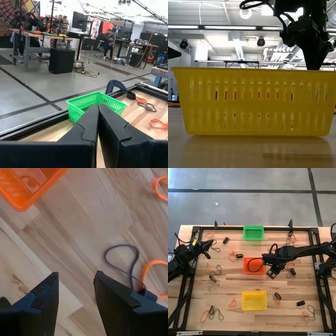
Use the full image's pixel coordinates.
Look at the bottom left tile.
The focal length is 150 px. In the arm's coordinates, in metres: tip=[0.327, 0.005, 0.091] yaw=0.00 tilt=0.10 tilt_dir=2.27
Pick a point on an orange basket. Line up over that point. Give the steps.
Orange basket: pixel (22, 186)
Spot straight below the gripper: (76, 245)
Offset right in the image ≈ -0.066 m
Offset up in the image ≈ 0.072 m
Image right, in the arm's axes = (cos(yaw), sin(yaw)) = (cos(0.00), sin(0.00)) = (1.000, 0.000)
Image up, in the arm's axes = (-sin(yaw), cos(yaw)) = (0.000, 1.000)
Move = offset right × image right + offset up × image up = -0.066 × (1.000, 0.000) + 0.072 × (0.000, 1.000) = (-0.066, 0.072) m
Target = tip + move = (0.327, 0.005) + (-0.066, 0.072) = (0.261, 0.077) m
Distance to move = √((-0.066)² + 0.072²) = 0.098 m
Lined up to begin with (within 0.02 m)? 0.098 ≥ 0.02, so no
